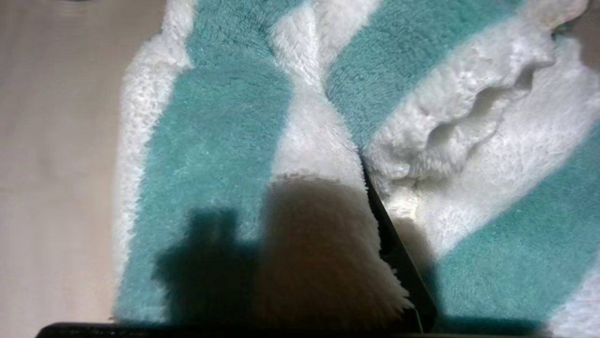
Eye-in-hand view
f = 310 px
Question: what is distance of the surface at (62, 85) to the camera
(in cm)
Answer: 17.8 centimetres

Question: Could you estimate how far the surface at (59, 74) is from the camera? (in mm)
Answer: 178 millimetres

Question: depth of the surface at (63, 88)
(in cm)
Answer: 17.8 centimetres

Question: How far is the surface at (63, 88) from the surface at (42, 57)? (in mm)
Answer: 22 millimetres

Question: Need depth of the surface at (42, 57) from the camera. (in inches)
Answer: 7.0 inches

